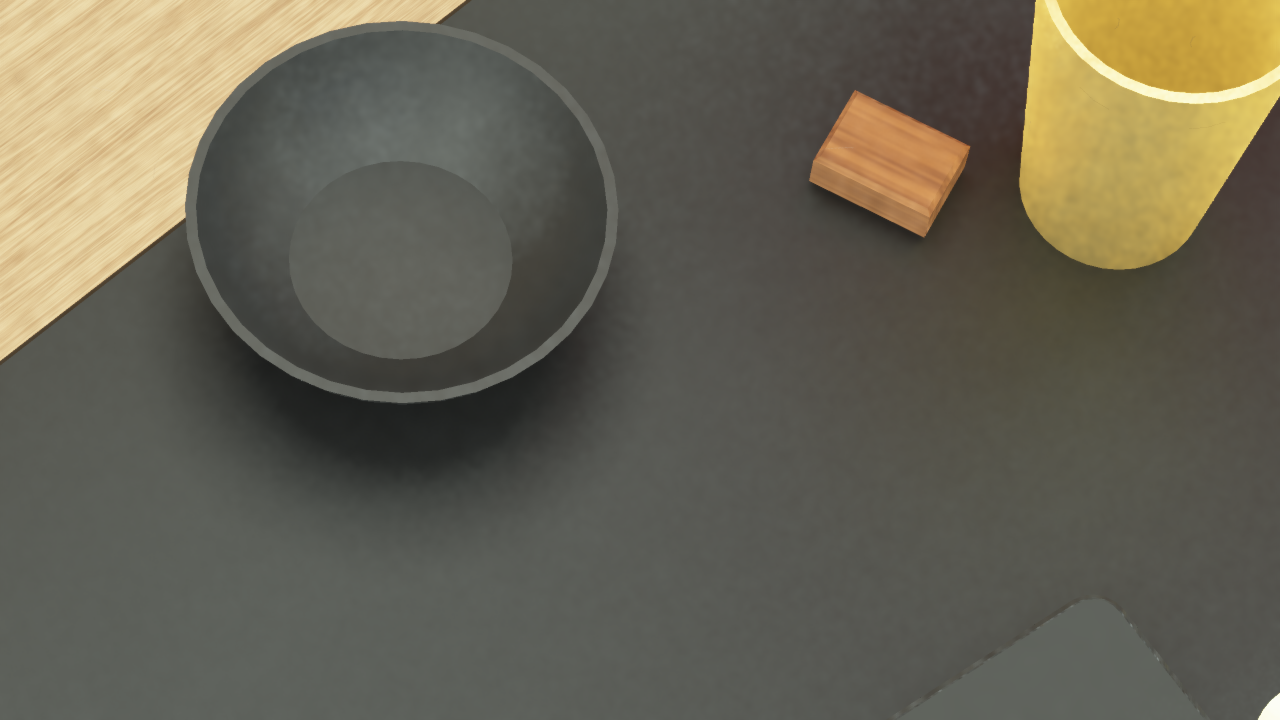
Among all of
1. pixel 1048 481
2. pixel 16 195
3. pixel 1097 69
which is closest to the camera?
pixel 1097 69

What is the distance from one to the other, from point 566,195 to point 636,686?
0.14 metres

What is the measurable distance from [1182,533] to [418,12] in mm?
659

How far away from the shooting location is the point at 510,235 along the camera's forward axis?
117.6cm

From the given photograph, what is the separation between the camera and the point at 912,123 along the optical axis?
1188 mm

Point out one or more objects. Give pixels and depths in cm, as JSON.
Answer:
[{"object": "bowl", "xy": [401, 212], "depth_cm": 117.8}]

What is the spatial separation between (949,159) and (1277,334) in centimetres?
10.4

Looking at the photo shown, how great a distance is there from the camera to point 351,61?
1.17m

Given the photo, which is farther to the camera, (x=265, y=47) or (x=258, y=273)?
(x=265, y=47)

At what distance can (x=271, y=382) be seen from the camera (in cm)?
115.7

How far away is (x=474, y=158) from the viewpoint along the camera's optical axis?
1.18m

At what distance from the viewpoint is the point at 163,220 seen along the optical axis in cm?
169.9

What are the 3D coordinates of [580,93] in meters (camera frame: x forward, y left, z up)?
(1.203, 0.017, 0.076)

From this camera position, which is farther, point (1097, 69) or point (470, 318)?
point (470, 318)

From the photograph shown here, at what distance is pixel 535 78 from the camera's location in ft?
3.83

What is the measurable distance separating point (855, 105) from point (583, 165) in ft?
0.27

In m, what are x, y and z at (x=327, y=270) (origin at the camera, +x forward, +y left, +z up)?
(1.168, 0.086, 0.025)

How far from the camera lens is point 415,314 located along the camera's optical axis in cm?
116.4
